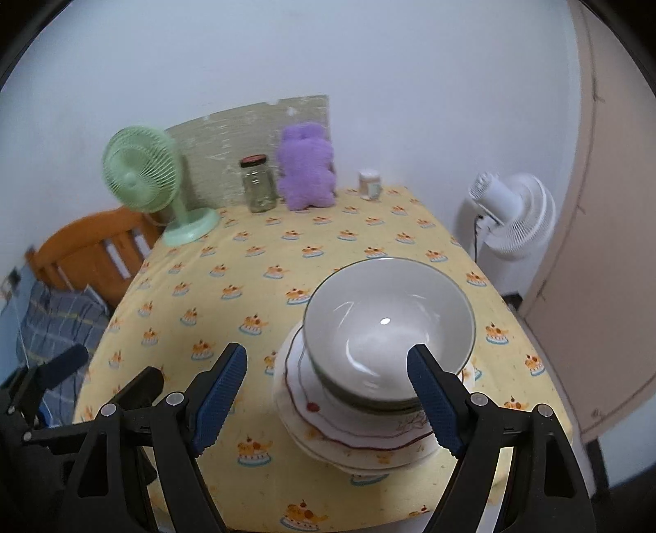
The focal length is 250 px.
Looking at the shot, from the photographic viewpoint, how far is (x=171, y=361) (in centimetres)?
30.2

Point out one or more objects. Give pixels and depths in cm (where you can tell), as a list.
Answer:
- bench [87,235]
- top bowl [390,324]: 20.6 cm
- plates [349,427]: 19.1 cm

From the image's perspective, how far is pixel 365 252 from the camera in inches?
17.92

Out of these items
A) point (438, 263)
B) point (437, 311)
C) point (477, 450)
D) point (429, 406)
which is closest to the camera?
point (477, 450)

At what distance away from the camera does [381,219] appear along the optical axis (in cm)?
54.2

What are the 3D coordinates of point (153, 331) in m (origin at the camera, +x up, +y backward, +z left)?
(-0.084, -0.345, 0.288)

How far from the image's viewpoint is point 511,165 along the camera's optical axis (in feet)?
2.176

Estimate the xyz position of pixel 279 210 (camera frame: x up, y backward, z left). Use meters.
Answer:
(0.180, -0.620, 0.119)

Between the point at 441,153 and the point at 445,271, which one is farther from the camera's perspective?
the point at 441,153

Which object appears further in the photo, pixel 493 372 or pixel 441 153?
pixel 441 153

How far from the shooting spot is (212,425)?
71 mm

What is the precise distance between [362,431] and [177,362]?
269 mm

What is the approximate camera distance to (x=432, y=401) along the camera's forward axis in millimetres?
83

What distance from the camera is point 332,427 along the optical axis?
0.191m

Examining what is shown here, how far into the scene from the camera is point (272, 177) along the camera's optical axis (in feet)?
1.940

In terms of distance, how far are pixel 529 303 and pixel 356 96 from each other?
1.307 m

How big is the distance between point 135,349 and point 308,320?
338 mm

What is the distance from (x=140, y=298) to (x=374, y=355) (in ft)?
1.530
